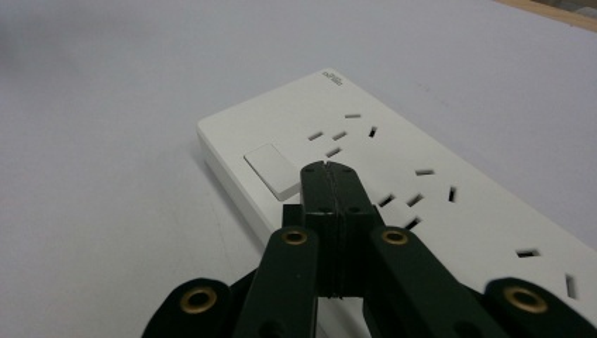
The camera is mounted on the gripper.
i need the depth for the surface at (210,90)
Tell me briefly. 20cm.
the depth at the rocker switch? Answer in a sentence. The rocker switch sits about 12cm away.
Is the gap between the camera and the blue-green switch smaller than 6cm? This image doesn't seem to have a blue-green switch in it.
